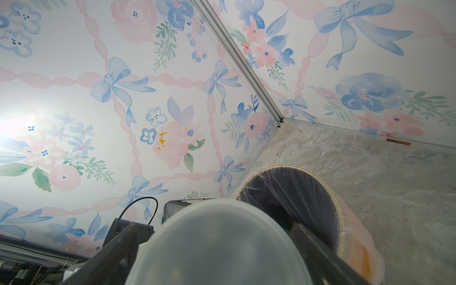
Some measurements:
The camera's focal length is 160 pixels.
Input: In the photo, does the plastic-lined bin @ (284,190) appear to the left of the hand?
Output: No.
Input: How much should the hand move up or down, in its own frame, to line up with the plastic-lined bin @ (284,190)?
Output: It's 0.180 m down in the gripper's frame.
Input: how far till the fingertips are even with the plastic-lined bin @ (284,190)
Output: Still 0.234 m.
